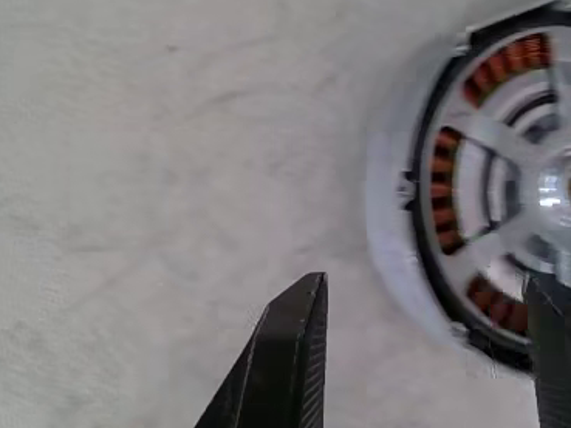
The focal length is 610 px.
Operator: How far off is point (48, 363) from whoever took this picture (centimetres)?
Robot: 14.1 cm
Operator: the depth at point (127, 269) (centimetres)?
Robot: 14.8 cm
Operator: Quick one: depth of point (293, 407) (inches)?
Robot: 2.8 in
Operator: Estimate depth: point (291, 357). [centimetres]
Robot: 7.6 cm
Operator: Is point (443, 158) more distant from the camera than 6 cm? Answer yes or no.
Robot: Yes
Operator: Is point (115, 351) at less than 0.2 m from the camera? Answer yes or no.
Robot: Yes
